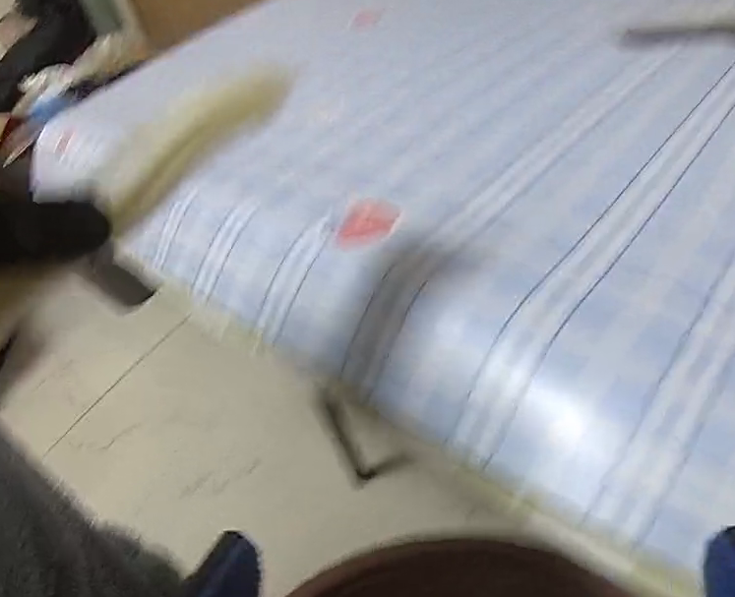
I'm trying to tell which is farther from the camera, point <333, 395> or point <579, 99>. The farther one is point <579, 99>.
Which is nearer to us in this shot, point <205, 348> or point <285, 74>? Should be point <285, 74>.
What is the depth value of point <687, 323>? About 16.9 centimetres.
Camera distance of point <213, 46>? The camera is 52.5 centimetres from point <213, 46>.
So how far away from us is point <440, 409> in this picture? Roughly 19.1 centimetres.
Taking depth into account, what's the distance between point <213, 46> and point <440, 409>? Looks like 46.5 centimetres.
